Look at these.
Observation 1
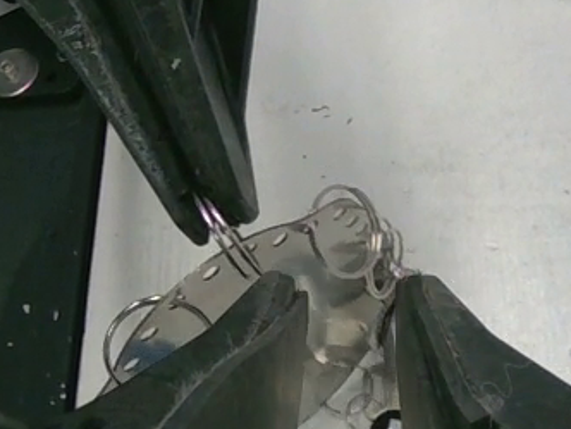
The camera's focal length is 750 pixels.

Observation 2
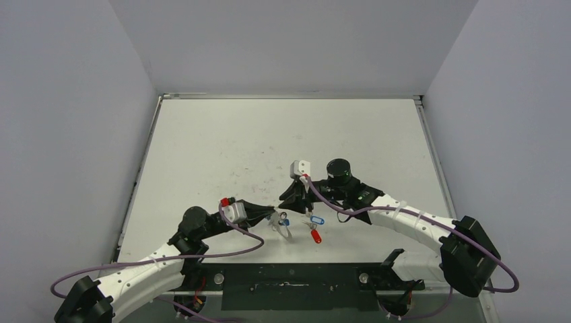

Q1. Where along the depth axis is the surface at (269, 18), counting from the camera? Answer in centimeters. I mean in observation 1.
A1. 40.0 cm

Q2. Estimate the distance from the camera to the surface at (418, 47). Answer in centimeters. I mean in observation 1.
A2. 37.7 cm

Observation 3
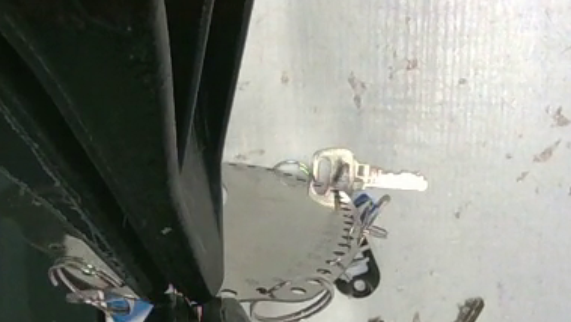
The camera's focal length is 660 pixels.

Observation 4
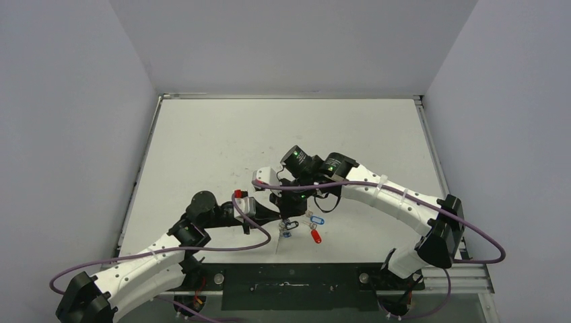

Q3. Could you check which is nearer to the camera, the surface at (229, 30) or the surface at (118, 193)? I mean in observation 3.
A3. The surface at (118, 193)

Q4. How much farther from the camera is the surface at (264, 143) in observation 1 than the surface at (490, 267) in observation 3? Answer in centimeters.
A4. 5.5 cm

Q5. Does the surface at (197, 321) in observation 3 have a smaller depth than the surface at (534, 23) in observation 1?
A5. Yes

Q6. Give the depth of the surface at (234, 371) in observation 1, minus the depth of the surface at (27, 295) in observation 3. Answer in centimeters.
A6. -23.5 cm

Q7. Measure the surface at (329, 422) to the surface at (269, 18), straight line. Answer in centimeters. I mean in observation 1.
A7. 21.3 cm

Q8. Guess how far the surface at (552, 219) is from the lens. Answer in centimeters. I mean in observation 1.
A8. 32.6 cm

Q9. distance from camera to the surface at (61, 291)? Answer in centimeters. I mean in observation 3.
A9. 32.3 cm

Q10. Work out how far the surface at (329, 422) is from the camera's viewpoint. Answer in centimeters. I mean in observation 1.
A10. 30.6 cm

